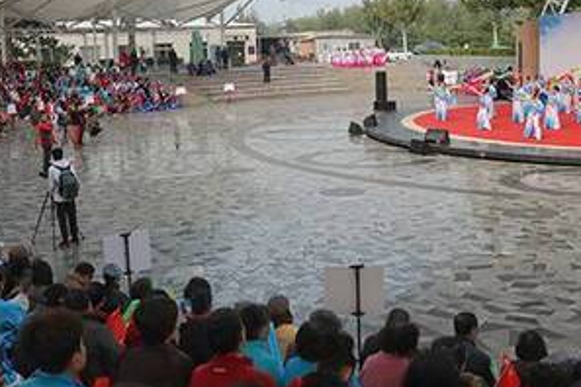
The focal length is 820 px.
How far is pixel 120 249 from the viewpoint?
297 inches

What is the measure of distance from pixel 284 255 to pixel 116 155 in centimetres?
1071

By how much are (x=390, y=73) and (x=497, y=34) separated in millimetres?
16899

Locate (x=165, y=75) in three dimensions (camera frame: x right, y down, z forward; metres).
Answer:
(-6.51, -6.17, 42.59)

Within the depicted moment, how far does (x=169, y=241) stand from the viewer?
1098cm

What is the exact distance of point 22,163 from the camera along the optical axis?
1854 cm

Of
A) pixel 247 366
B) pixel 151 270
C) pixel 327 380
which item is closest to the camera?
pixel 327 380

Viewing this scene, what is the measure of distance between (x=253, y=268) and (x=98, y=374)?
529 cm

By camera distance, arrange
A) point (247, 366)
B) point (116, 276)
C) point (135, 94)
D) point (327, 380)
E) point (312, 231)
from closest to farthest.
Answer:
point (327, 380) < point (247, 366) < point (116, 276) < point (312, 231) < point (135, 94)

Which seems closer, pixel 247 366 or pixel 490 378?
pixel 247 366

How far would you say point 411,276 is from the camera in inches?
356

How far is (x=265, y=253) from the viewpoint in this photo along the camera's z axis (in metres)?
10.2

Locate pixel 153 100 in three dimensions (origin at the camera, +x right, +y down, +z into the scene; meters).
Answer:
(-5.61, -3.82, 33.65)

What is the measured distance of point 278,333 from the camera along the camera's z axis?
5.25 meters

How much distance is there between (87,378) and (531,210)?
9255mm

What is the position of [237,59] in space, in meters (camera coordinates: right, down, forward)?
(-3.26, -8.28, 50.36)

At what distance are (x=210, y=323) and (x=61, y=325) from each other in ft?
3.63

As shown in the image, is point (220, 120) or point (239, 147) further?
point (220, 120)

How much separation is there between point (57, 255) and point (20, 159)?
31.2 ft

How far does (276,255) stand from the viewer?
10.1 metres

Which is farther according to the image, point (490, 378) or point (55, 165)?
point (55, 165)

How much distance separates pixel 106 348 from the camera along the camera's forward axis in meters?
4.32

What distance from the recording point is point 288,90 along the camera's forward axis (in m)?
39.5
